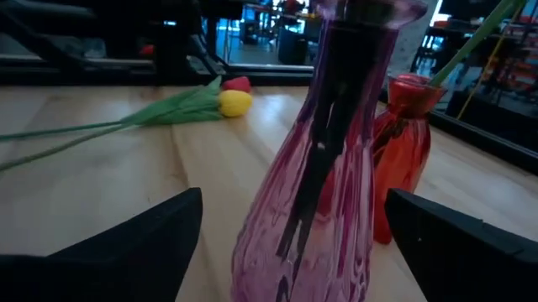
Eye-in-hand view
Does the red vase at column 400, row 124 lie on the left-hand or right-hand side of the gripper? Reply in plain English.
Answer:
From what I can see, right.
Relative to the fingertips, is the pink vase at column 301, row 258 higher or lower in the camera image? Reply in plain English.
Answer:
In the camera image, the pink vase at column 301, row 258 appears lower than the fingertips.
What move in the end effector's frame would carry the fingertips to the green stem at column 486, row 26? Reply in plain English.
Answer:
Measured from the fingertips in the tool frame, the green stem at column 486, row 26 lies 0.112 m to the right, 0.069 m up and 0.075 m forward.
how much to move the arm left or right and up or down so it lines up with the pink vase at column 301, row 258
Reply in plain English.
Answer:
The offset is 0.000 m to the right and 0.014 m down.
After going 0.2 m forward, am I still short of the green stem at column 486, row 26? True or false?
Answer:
False
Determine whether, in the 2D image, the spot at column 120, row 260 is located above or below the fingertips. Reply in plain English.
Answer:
In the 2D image, the spot at column 120, row 260 is below the fingertips.
